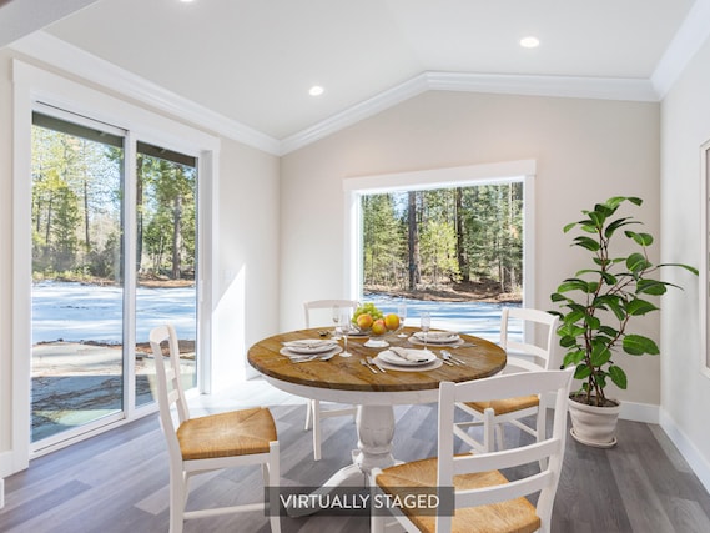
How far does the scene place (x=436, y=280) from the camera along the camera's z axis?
13.6 ft

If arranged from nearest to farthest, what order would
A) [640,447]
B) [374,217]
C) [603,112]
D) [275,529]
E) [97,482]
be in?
1. [275,529]
2. [97,482]
3. [640,447]
4. [603,112]
5. [374,217]

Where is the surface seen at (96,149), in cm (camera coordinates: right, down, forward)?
(-186, -85, 296)

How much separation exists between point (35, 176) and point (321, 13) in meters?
2.13

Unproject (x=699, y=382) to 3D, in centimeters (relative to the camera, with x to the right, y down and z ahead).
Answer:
(202, 68, 237)

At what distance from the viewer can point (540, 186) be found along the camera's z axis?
3.47 m

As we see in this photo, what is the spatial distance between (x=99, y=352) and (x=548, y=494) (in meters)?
3.01

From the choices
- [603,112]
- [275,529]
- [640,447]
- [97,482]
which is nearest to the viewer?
[275,529]

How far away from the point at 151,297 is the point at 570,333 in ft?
10.5

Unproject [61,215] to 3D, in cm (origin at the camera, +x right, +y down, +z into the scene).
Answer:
(-196, -34, 274)

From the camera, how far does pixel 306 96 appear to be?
3.83 metres

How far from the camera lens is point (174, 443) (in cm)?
161

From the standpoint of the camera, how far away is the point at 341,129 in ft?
14.4

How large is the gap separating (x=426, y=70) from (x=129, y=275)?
312cm

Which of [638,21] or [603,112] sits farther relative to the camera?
[603,112]

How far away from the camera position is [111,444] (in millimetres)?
2745

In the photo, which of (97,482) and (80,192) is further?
(80,192)

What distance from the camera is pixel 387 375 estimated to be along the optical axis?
5.24ft

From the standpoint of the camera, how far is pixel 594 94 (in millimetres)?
3274

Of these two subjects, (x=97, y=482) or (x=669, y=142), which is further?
(x=669, y=142)

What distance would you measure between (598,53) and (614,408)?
2.46 m

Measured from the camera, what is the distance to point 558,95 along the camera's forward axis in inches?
134

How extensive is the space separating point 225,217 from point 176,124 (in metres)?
0.93
